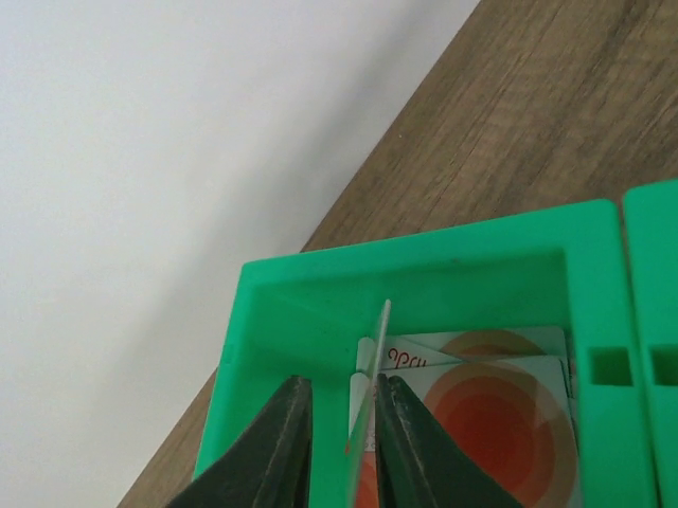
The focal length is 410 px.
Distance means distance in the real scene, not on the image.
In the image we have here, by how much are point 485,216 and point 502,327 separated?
0.061 metres

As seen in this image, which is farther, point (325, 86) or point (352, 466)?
point (325, 86)

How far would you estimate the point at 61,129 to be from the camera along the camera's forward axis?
0.559ft

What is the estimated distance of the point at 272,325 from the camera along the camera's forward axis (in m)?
0.150

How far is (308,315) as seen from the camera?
0.528ft

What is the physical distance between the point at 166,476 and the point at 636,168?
0.301 m

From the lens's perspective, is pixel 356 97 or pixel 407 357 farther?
pixel 356 97

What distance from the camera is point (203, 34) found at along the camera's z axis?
18.2 cm

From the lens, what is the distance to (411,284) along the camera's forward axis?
0.121 m

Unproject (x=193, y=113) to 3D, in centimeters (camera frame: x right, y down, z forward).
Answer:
(-6.8, -6.7, 19.5)

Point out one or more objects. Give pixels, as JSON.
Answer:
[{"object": "thin upright card", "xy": [369, 402]}]

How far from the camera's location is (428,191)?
21.7cm

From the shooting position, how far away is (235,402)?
0.134m

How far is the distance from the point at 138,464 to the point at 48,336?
12.1 cm

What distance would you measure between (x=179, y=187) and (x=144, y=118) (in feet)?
0.121

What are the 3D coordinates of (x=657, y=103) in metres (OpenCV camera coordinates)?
(0.127, -0.060, 0.162)

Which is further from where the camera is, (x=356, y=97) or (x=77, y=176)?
(x=356, y=97)

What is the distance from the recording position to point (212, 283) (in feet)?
0.799
